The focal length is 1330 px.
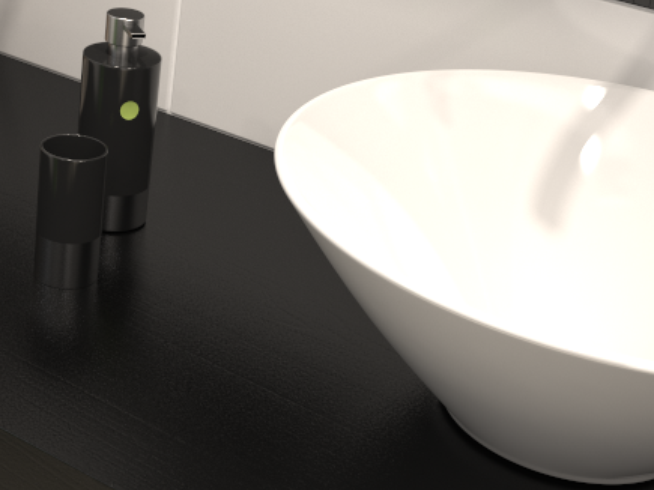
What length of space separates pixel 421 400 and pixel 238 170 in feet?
1.59

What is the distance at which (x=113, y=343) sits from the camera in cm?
117

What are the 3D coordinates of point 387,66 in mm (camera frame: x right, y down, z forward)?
(67, -201, 1516)

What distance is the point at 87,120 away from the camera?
1320mm

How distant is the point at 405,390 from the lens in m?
1.18

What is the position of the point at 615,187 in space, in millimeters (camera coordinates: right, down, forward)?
(274, -55, 1306)

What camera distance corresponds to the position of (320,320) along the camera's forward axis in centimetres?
127

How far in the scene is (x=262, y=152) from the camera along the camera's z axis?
1.62 metres

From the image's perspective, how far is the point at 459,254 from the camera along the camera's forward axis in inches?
49.3

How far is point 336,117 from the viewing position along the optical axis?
119cm

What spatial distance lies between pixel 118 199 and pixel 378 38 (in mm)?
365

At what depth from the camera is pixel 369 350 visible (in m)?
1.23

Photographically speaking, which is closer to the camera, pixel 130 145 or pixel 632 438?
pixel 632 438

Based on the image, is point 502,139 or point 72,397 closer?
point 72,397

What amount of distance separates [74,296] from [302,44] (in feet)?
1.57

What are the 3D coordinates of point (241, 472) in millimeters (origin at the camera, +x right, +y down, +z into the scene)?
(-67, 178, 1036)

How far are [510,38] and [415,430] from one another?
19.6 inches

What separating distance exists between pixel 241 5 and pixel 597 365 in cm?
86

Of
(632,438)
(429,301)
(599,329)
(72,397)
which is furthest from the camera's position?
(599,329)

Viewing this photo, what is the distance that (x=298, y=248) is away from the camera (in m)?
1.40

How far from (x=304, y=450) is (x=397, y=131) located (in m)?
0.33

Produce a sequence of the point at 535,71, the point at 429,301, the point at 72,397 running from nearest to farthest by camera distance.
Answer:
1. the point at 429,301
2. the point at 72,397
3. the point at 535,71

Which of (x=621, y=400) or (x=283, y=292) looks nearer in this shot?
(x=621, y=400)
